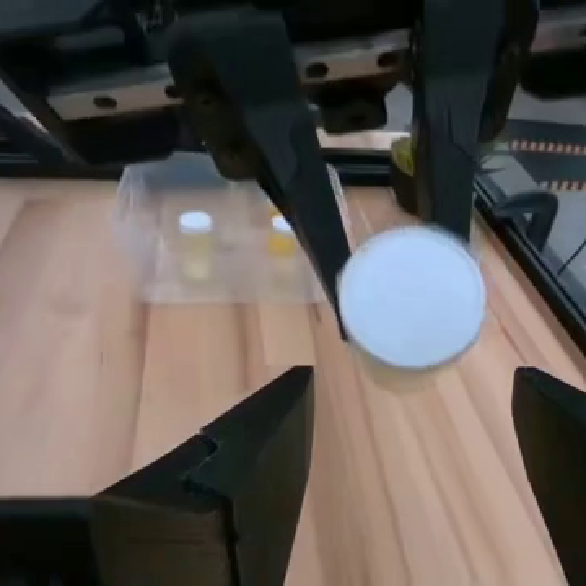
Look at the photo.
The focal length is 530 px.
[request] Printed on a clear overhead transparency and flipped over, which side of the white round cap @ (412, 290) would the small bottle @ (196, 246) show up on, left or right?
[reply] Right
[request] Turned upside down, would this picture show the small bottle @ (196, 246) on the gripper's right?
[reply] Yes
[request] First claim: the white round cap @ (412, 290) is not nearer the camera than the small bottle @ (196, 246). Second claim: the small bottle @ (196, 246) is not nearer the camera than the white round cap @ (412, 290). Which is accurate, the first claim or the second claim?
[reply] The second claim
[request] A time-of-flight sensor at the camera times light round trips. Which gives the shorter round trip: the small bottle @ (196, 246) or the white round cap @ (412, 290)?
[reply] The white round cap
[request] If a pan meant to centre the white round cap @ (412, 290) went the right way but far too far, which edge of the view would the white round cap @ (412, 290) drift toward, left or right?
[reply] Left
